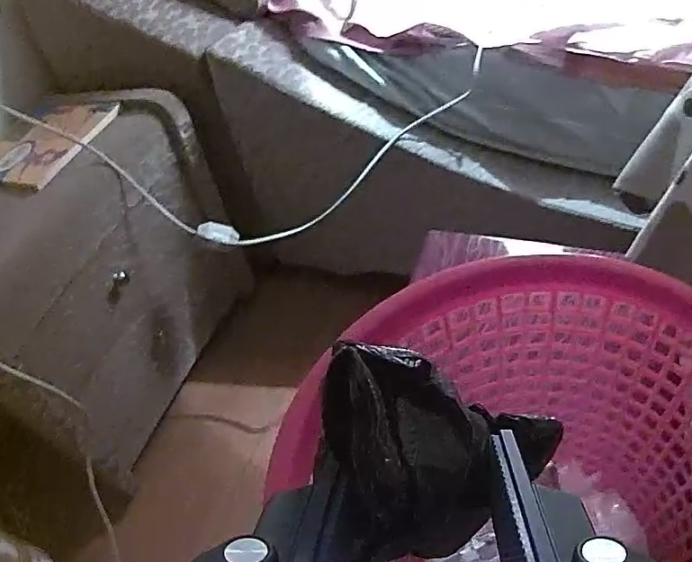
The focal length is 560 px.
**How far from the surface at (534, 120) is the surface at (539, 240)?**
About 6.3in

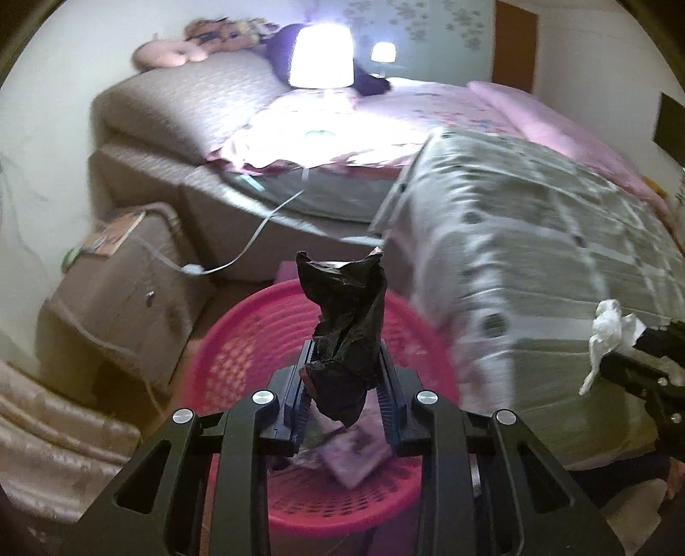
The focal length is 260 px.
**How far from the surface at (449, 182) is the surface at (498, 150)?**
About 5.9in

